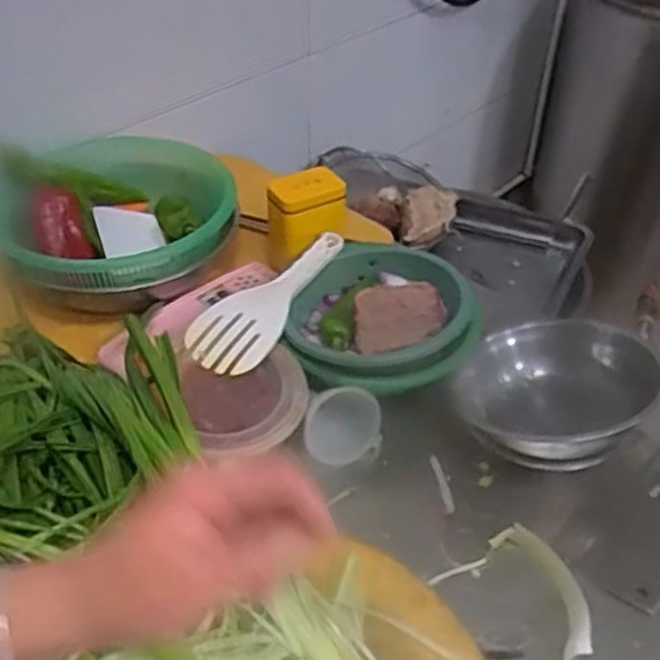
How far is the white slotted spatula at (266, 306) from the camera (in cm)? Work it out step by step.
Endpoints: (186, 353), (344, 239)
Physical size ≈ 22.0 cm
Apparent size = √((344 − 186)² + (353 − 239)²) = 195 px
Focal length ≈ 750 px
Depth = focal length × physical size ÷ apparent size = 750 × 22.0 ÷ 195 = 84.6 cm
